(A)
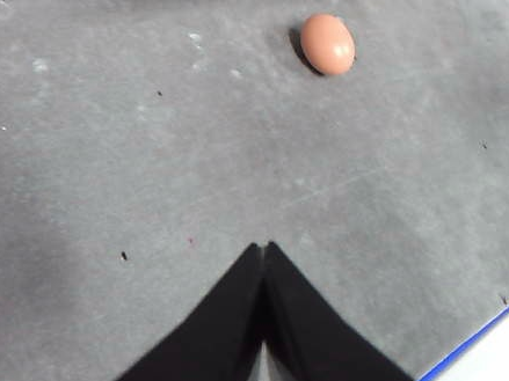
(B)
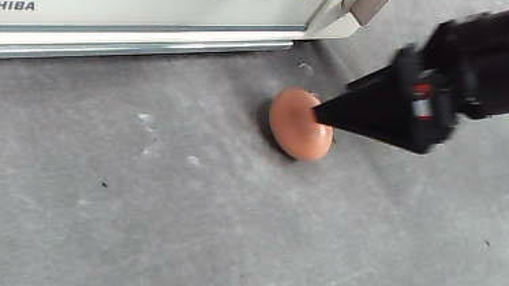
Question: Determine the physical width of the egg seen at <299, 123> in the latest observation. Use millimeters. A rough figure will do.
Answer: 34 mm.

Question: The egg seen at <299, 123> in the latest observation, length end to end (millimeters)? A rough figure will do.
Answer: 59 mm.

